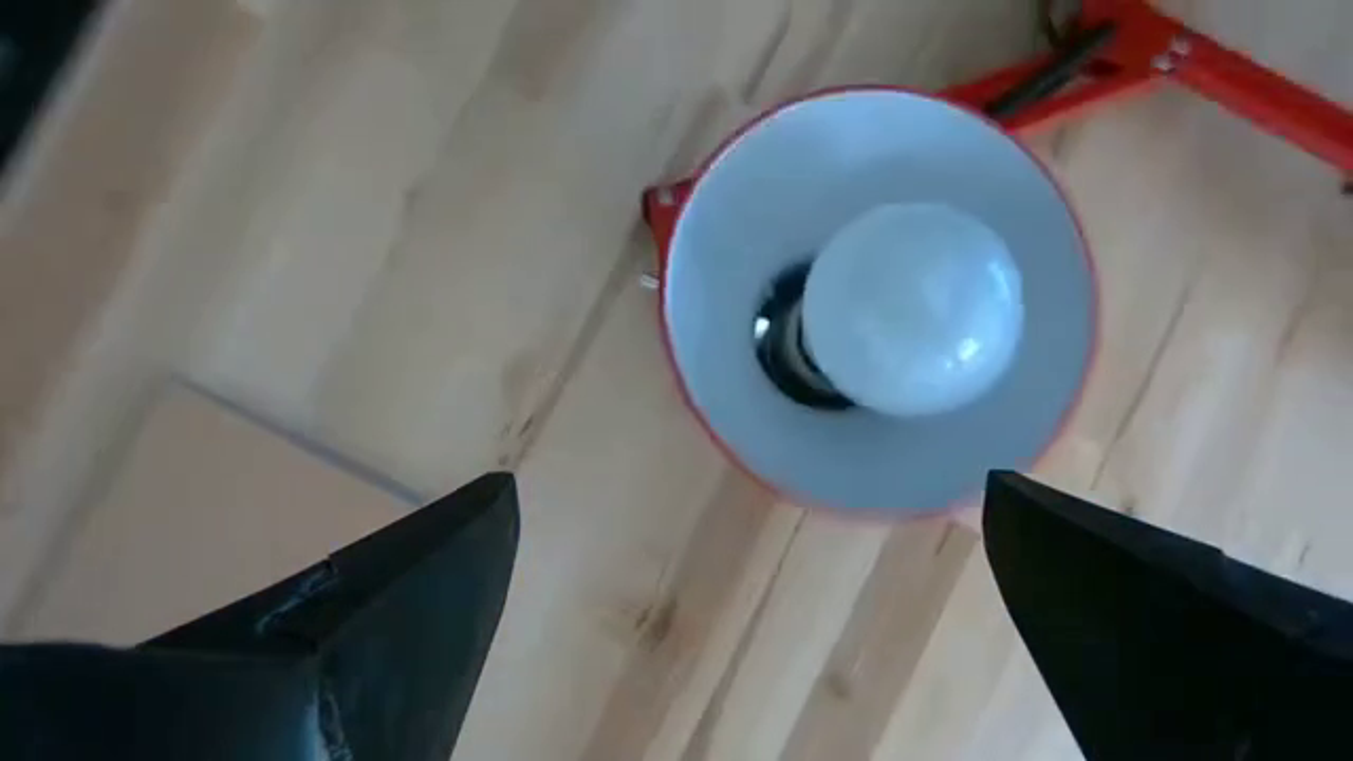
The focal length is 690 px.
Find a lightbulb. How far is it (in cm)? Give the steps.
Location: (914, 307)
Endpoints: (800, 310), (1024, 310)
Apparent span = 1024 - 800 = 224 px
Actual span ~ 6.2 cm
Distance from the camera = focal length * actual span / apparent span = 690 * 6.2 / 224 = 19.1 cm
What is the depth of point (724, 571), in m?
0.323
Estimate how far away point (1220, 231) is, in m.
0.355
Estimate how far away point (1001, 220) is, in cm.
19.8
